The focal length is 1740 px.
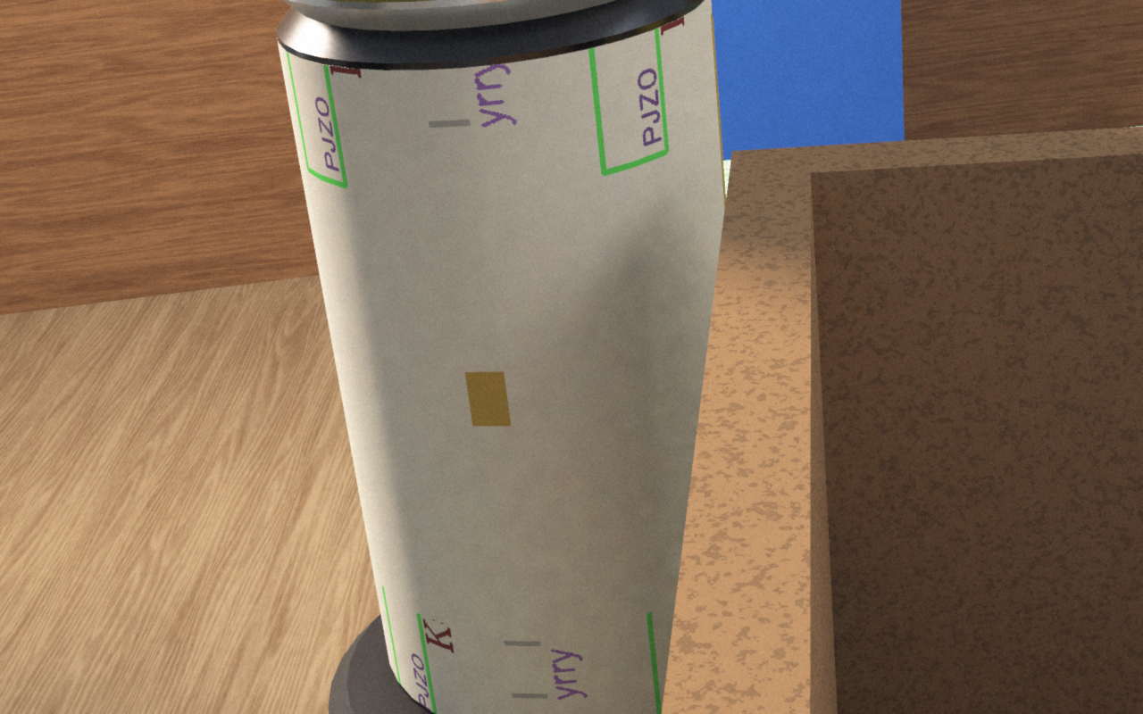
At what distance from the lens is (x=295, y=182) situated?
269.2 centimetres

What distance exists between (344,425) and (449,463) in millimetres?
2023

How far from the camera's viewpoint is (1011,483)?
250mm

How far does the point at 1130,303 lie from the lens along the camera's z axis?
236 mm

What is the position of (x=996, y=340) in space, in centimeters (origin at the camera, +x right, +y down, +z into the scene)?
(5.9, -0.2, 24.1)

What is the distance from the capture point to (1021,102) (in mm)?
2725

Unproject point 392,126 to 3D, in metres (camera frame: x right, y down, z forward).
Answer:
(-0.025, -0.032, 0.241)

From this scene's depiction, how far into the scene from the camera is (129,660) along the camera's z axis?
5.975 feet

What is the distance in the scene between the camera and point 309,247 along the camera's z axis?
2739mm

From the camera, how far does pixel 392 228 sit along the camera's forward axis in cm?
24.9

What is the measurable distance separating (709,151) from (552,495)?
2.25 inches

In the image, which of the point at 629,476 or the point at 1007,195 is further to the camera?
the point at 629,476

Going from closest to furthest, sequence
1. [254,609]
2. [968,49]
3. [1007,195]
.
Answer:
[1007,195] < [254,609] < [968,49]

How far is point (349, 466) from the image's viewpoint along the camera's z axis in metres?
2.162

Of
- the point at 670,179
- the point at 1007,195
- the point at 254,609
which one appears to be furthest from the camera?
the point at 254,609

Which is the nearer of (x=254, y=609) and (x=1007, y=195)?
(x=1007, y=195)

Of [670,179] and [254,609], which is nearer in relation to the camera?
[670,179]

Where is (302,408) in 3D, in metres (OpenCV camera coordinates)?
(-0.360, 0.069, 2.326)

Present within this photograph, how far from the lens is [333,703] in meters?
0.310

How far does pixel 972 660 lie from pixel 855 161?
0.266ft

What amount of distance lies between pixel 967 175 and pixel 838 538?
0.194 ft

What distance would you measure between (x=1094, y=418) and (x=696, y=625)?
0.122 meters
